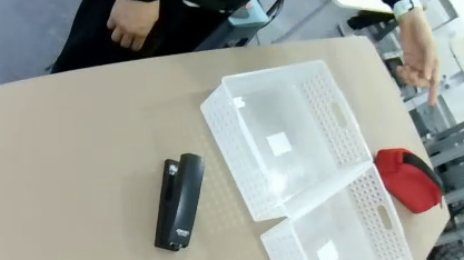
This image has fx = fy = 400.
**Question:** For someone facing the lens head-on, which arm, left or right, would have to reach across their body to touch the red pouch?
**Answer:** right

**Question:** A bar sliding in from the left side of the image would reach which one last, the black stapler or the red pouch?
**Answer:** the red pouch

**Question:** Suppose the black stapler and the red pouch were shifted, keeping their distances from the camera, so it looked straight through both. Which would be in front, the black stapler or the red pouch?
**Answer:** the black stapler

